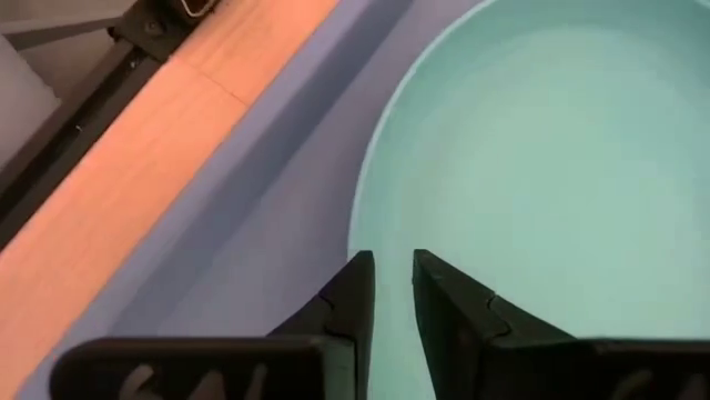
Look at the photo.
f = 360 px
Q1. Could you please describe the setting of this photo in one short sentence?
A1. A robot's gripper is held over a bluish-grey surface, with an orange-toned strip and dark metal parts beside it.

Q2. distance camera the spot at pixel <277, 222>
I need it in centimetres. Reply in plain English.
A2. Approximately 14.9 cm.

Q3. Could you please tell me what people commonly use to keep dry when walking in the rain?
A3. An umbrella or a raincoat

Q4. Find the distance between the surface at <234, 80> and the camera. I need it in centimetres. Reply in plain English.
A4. About 15.1 cm.

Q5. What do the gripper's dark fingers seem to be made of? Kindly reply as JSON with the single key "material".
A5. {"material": "plastic or metal"}

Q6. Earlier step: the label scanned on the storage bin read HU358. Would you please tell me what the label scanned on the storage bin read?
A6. The label on the storage bin read HU358.

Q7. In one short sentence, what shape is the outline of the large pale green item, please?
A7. Its visible edge is smoothly curved, suggesting a round or oval outline.

